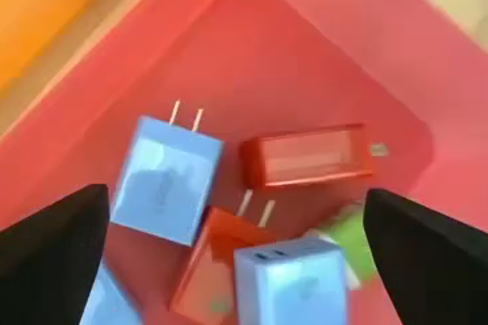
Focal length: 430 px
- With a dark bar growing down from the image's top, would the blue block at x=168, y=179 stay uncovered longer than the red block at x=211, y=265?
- no
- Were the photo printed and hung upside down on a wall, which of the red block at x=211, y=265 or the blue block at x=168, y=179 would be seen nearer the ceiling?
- the red block
